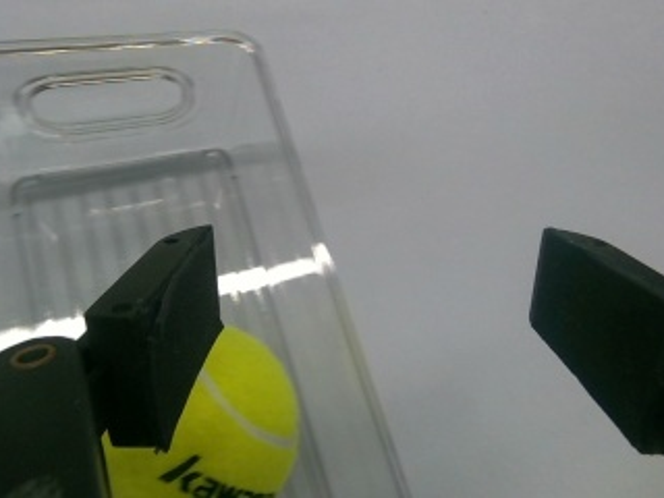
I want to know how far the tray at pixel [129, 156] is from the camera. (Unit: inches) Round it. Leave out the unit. 8
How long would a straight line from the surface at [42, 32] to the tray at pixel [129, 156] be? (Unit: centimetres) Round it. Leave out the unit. 8
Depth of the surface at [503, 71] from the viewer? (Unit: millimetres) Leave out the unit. 288
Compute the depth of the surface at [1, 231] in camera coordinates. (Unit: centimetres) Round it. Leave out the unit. 18
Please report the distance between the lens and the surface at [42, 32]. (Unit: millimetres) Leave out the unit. 214
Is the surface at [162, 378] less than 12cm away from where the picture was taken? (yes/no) yes
